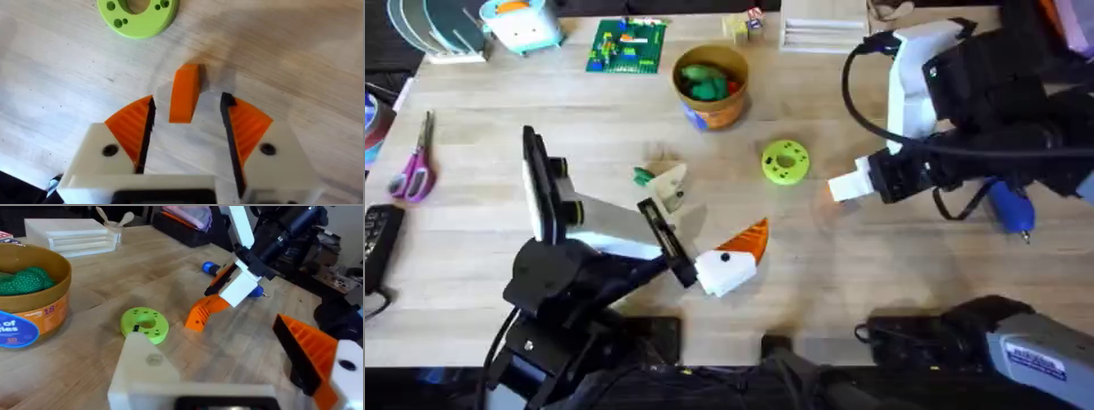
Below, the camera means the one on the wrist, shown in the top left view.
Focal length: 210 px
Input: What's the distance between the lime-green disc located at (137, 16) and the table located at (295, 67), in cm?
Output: 19.4 centimeters
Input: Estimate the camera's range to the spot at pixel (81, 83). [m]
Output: 0.292 meters
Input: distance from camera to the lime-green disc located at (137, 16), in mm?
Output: 238 millimeters
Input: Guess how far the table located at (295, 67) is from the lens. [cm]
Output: 24.6 centimeters
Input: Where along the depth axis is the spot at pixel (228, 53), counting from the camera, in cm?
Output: 25.3 centimeters
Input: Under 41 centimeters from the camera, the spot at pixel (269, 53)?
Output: yes
